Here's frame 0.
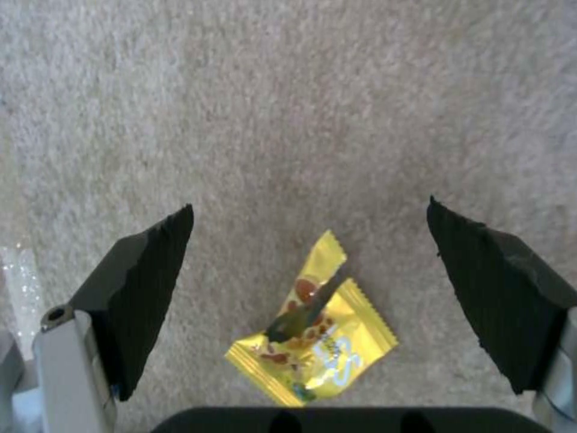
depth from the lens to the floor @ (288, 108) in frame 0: The camera is 143 millimetres from the floor @ (288, 108) in frame 0.
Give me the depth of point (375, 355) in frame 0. 153 millimetres or so.
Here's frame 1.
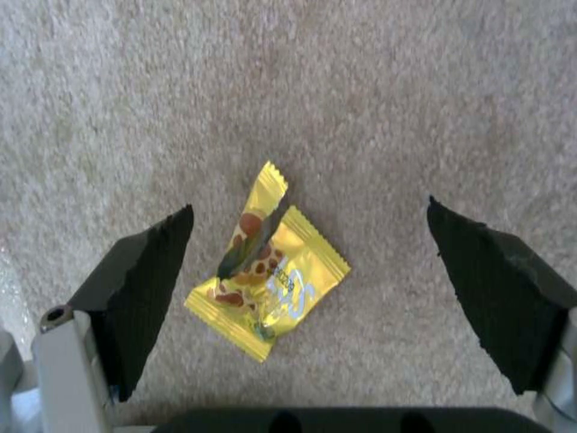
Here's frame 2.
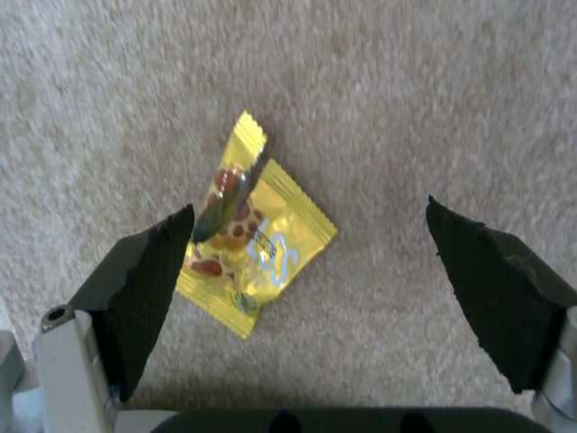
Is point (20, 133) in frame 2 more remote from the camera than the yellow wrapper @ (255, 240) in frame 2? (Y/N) Y
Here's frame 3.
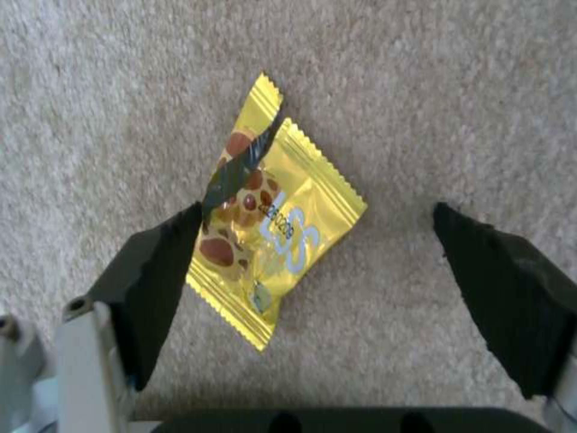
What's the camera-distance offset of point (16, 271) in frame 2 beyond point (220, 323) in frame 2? That's about 35 millimetres.
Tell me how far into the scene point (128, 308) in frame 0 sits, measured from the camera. That's 78 millimetres.
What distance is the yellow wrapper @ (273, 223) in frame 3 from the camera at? 116 millimetres or so.
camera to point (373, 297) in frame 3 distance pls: Maybe 138 millimetres.
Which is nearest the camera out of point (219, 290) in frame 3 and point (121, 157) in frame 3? Point (219, 290) in frame 3 is closest.
